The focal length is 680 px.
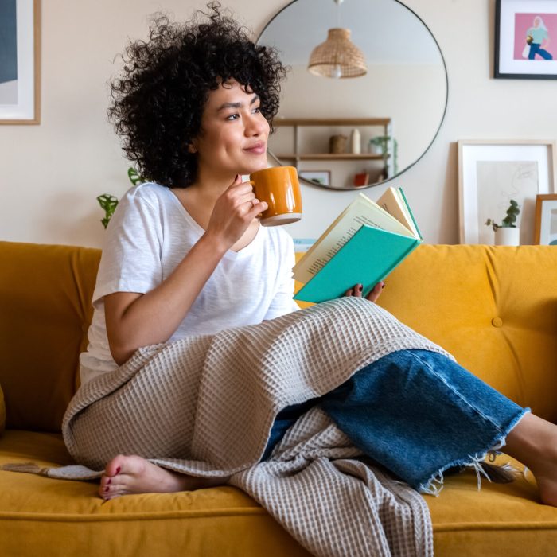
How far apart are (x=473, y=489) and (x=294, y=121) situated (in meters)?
1.58

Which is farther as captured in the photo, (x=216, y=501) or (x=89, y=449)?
(x=89, y=449)

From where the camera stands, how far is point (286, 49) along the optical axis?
235 centimetres

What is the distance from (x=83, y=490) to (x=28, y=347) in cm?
67

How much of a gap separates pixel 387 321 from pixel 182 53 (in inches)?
31.6

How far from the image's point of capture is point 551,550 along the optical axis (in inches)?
37.2

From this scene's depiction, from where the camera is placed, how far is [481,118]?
7.82 feet

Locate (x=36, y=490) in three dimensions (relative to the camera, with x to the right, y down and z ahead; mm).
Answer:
(-370, 324, 1042)

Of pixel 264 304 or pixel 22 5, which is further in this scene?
pixel 22 5

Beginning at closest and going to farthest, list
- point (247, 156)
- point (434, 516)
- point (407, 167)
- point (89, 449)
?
point (434, 516)
point (89, 449)
point (247, 156)
point (407, 167)

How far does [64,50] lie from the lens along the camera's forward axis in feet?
7.93

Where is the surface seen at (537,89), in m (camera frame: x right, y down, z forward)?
(0.91, -0.66, 2.38)

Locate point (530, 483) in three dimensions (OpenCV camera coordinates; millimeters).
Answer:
(408, 332, 1104)

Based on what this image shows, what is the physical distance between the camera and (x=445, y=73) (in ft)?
7.77

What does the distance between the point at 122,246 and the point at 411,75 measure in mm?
1443

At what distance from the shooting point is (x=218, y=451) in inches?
44.2

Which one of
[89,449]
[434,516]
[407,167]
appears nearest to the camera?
[434,516]

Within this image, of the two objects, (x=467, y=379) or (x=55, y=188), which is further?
(x=55, y=188)

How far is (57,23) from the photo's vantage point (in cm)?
241

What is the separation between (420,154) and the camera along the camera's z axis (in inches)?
92.9

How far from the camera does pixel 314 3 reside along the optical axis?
7.73ft

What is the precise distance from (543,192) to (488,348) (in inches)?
37.8

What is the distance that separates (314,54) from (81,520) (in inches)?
71.7
